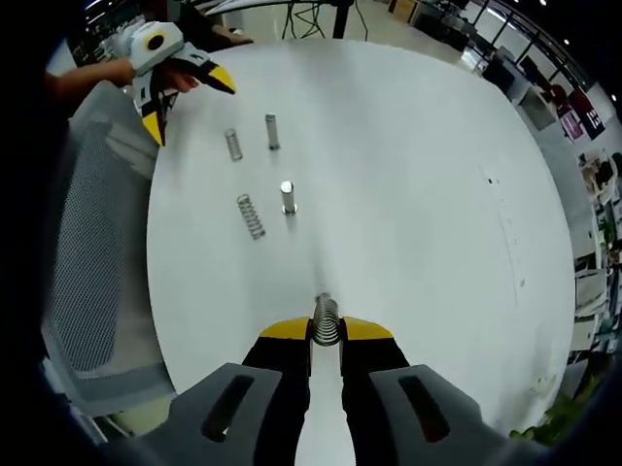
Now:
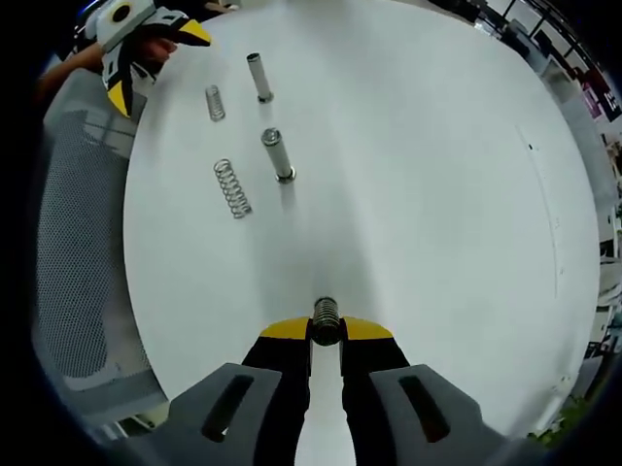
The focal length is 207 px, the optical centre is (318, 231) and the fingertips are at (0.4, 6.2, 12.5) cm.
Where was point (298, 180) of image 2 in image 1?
[299, 213]
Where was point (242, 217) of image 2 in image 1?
[257, 238]
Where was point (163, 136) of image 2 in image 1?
[185, 165]
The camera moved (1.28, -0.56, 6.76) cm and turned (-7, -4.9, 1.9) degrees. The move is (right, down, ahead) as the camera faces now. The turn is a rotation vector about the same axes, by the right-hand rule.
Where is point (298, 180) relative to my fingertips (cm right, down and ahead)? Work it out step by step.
Match in image 1: (299, 213)
Lens distortion: small
Corrected for the turn = (299, 213) rotated by (7, 4.9, -1.9) degrees = (316, 188)
Disparity in x = 316 - 298 = 18 px
Pixels from centre = 316 - 318 = -2 px
Depth = (focal length * move right - pixels from centre * move ahead) / disparity = (207 * 1.28 - (-2) * 6.76) / 18 = (264.96 - (-13.52)) / 18 = 278.48 / 18 = 15.5 cm
Right of the camera = (x - centre x) * depth / focal length = (298 - 318) * 15.5 / 207 = -1.5 cm
Down from the camera = (y - centre y) * depth / focal length = (180 - 231) * 15.5 / 207 = -3.8 cm
From the fingertips = (right, down, depth) - fingertips = (-1.5, -3.8, 15.5) - (0.4, 6.2, 12.5) = (-1.9, -10.0, 3.0) cm
Between the fingers? no
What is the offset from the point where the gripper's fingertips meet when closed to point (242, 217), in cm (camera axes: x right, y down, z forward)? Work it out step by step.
Match in image 1: (257, 238)
Lens distortion: small
Corrected for the turn = (257, 238) rotated by (7, 4.9, -1.9) degrees = (276, 214)
Disparity in x = 276 - 242 = 34 px
Pixels from centre = 276 - 318 = -42 px
Depth = (focal length * move right - pixels from centre * move ahead) / disparity = (207 * 1.28 - (-42) * 6.76) / 34 = (264.96 - (-283.92)) / 34 = 548.88 / 34 = 16.1 cm
Right of the camera: about -6.2 cm
Down from the camera: about -1.1 cm
From the fingertips = (right, down, depth) - fingertips = (-6.2, -1.1, 16.1) - (0.4, 6.2, 12.5) = (-6.6, -7.3, 3.6) cm
Between the fingers? no
